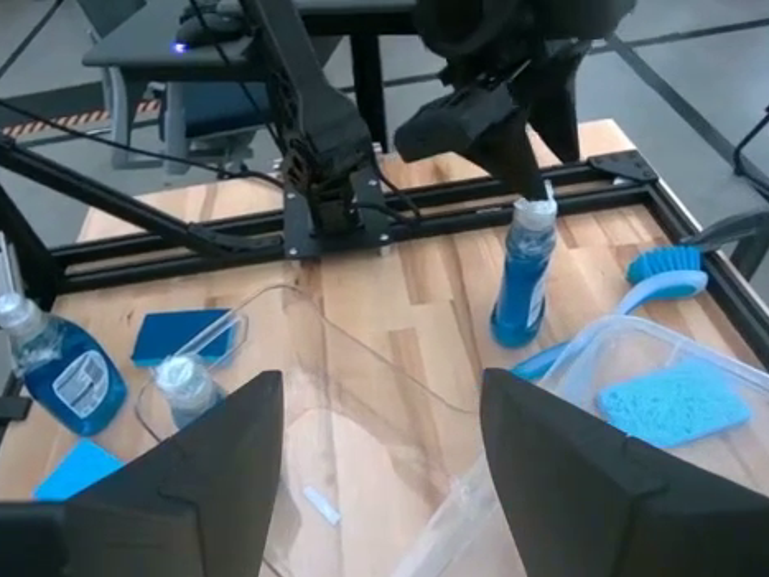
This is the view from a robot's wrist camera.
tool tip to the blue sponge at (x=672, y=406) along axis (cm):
29.0
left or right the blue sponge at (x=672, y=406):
right
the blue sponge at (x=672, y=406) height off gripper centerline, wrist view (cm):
18.2 down
